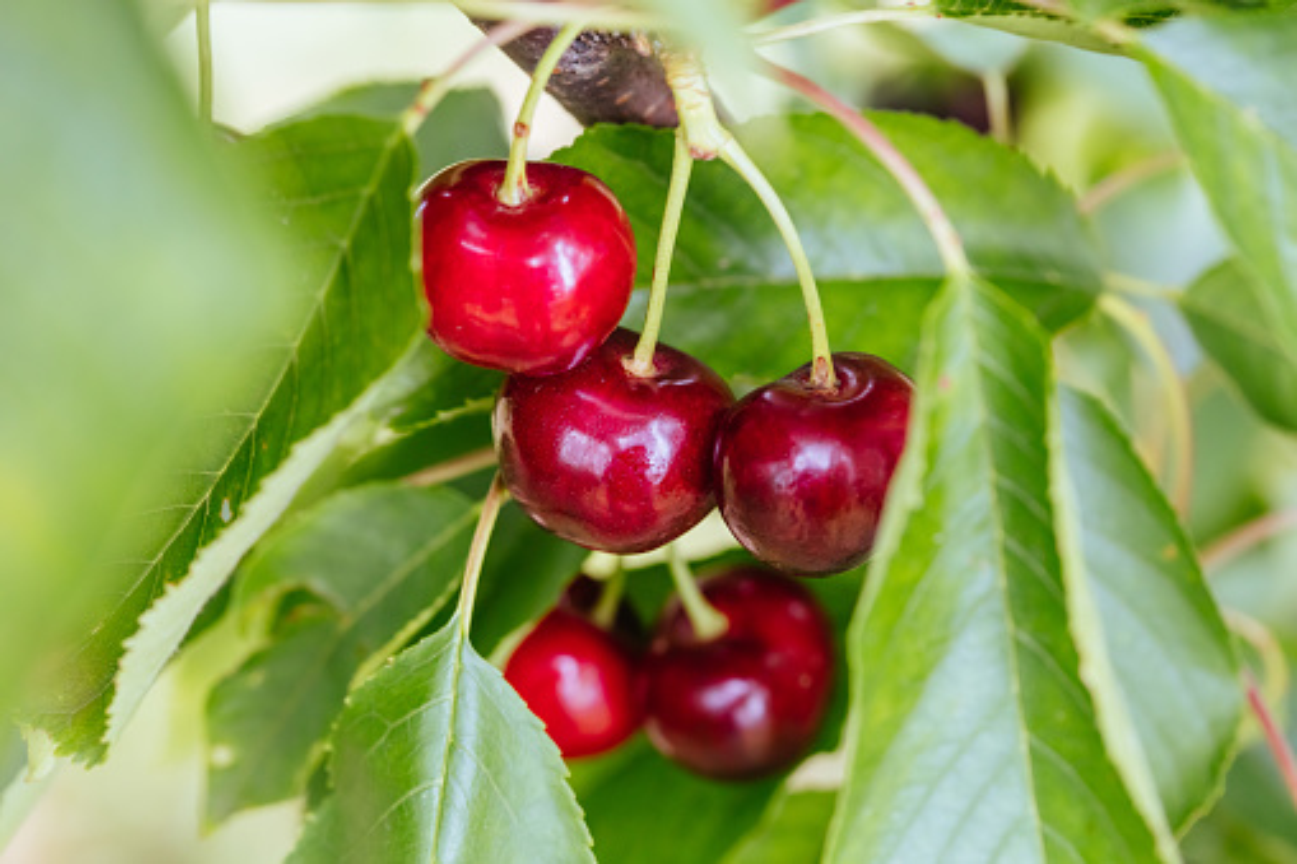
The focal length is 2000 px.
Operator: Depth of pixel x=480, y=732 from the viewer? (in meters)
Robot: about 0.223 m
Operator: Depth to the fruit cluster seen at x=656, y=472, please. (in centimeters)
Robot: about 21.4 cm
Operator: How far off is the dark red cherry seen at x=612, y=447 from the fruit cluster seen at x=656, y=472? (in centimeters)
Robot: about 0.5 cm
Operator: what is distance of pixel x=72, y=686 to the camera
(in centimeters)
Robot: about 20.7 cm
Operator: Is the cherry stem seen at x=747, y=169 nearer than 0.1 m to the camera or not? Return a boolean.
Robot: false
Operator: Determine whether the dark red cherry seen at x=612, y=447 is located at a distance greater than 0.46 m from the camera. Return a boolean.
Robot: false
